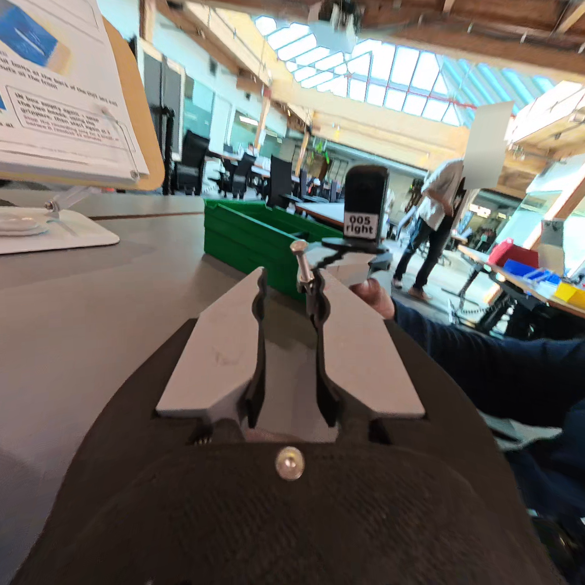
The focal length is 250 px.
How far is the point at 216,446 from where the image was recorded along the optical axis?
2.06 inches

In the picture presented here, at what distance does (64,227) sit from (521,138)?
24.063 ft

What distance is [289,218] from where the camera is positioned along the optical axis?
60.6 centimetres

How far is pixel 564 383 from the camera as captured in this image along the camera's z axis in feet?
1.038

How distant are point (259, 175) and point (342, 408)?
16.528 feet

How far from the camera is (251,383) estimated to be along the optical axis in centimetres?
7.0

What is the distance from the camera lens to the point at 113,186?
0.346 meters

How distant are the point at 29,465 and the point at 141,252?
33.1cm

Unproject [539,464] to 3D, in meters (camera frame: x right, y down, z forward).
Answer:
(0.271, 0.189, 0.269)

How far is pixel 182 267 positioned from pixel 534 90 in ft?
22.046

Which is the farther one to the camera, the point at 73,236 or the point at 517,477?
the point at 73,236

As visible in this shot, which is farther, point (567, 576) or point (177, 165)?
point (177, 165)

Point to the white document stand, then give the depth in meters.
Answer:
(57, 126), 0.288 meters

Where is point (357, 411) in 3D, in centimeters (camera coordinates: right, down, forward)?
(1.7, 3.2, 6.5)

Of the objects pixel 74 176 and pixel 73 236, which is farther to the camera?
pixel 73 236

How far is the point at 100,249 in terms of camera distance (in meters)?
0.379

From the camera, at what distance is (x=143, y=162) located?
0.379 metres

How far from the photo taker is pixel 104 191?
1.590 meters
